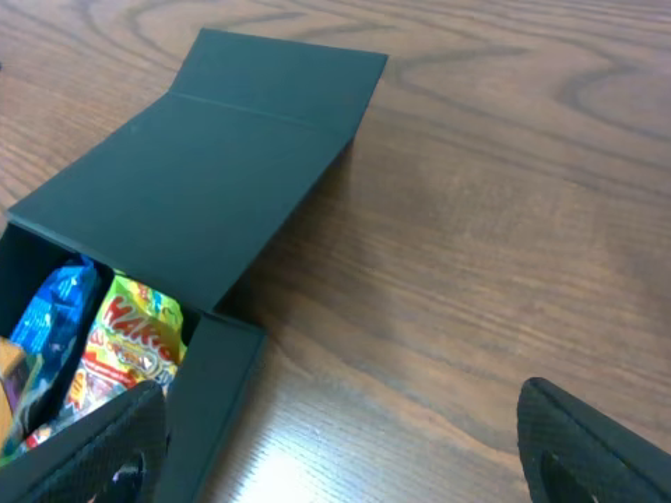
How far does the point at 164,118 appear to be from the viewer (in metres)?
0.403

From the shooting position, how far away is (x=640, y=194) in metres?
0.286

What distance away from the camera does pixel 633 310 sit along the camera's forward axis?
26.9 cm

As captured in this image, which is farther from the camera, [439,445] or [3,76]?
[3,76]

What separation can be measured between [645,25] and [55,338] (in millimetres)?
492

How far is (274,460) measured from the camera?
12.02 inches

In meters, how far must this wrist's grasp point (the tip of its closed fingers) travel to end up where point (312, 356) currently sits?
0.227

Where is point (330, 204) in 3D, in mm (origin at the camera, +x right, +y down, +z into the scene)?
(-4, -36, 349)

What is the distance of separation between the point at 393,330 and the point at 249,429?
122 mm

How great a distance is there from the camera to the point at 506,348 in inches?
11.15

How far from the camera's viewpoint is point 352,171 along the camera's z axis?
0.352 m

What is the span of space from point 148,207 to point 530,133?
27.6 centimetres

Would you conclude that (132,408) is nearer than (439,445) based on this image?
Yes

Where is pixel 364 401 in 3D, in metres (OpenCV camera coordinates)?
(0.019, 0.099, 0.299)

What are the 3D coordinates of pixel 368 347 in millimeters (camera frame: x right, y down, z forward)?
(22, 65, 309)

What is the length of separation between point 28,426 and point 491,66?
45.0cm

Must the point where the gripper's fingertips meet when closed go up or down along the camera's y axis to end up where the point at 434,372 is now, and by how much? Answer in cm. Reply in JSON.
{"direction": "down", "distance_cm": 4.3}

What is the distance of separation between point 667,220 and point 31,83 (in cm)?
61.7

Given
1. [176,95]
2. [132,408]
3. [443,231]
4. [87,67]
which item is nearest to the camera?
[132,408]

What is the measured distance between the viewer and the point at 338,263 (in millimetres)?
333

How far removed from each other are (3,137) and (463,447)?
548 mm

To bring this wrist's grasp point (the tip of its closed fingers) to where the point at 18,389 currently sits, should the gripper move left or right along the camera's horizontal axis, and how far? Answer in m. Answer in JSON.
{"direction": "left", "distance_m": 0.156}

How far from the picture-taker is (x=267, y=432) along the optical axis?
312 mm

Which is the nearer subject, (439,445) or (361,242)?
(439,445)

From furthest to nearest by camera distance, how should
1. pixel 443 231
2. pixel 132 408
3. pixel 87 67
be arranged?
pixel 87 67
pixel 443 231
pixel 132 408

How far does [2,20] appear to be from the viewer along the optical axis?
0.559 meters

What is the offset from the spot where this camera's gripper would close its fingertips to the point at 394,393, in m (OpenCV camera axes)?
(0.039, 0.058, 0.200)
